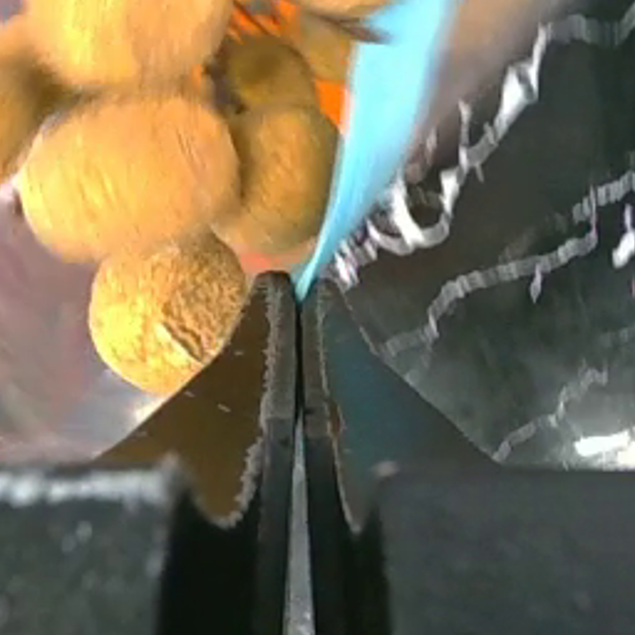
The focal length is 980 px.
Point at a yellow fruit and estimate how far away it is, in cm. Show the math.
Pixel: (137, 169)
Edges: (22, 195), (235, 148)
Size in the image = √((235 - 22)² + (195 - 148)²) = 218 px
True size ≈ 3.4 cm
Depth = focal length × true size / size in the image = 980 × 3.4 / 218 = 15.3 cm
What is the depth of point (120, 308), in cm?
15.5
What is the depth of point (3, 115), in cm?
15.4
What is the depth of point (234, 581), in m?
0.048
